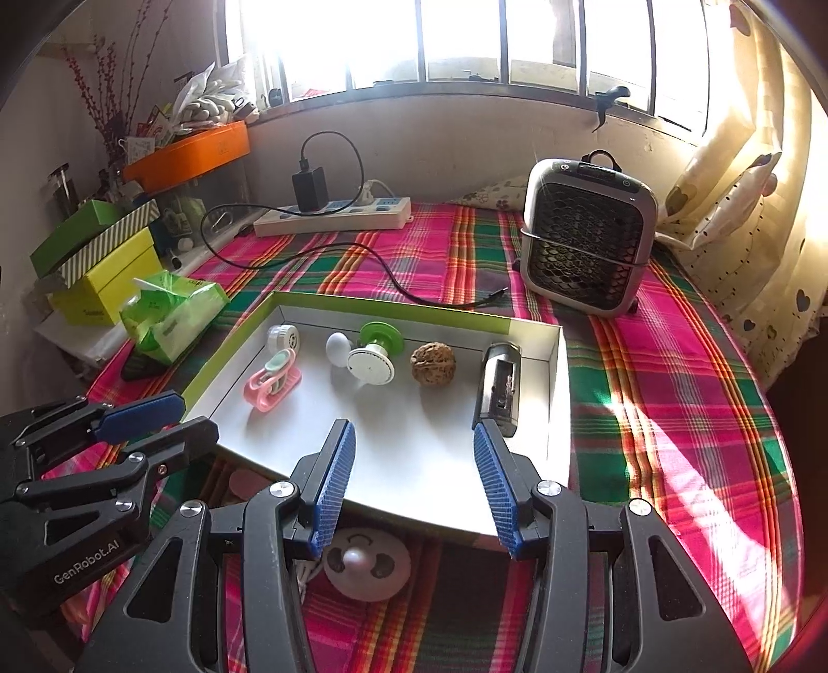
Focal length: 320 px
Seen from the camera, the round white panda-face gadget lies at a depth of 12 cm.
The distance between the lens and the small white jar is 23 cm.
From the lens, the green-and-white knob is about 20 cm away.
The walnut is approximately 3 cm in width.
